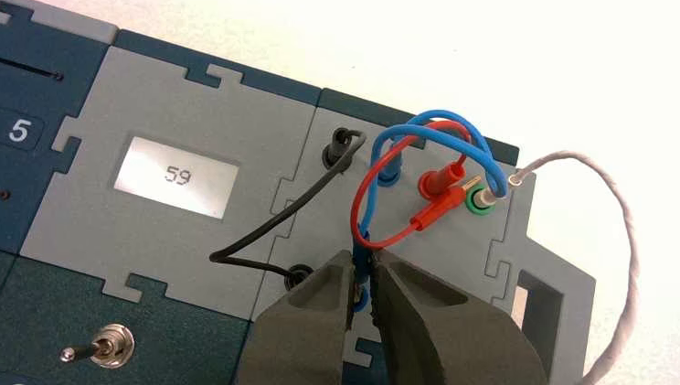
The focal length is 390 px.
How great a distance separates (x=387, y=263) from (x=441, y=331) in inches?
1.66

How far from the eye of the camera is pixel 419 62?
11.32 inches

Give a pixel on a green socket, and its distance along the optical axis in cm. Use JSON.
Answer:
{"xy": [479, 200], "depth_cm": 17.5}

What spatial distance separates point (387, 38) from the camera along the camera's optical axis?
29.0 cm

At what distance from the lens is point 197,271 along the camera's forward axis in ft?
0.544

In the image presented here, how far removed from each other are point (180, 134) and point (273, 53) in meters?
0.129

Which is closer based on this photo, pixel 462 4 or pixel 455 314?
pixel 455 314

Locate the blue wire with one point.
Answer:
[372, 197]

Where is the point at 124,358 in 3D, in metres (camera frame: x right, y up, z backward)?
(-0.087, -0.067, -0.156)

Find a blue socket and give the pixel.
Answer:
[392,169]

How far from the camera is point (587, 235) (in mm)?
265

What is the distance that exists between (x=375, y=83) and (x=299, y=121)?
0.118 meters

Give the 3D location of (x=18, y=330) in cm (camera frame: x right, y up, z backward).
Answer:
(-12.9, -5.6, -15.5)

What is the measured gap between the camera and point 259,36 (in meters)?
0.281

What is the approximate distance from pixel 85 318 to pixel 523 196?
7.86 inches

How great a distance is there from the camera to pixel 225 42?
0.278 metres

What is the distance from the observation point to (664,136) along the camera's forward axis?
289 mm

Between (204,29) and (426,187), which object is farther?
(204,29)

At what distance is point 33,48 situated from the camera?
6.94 inches
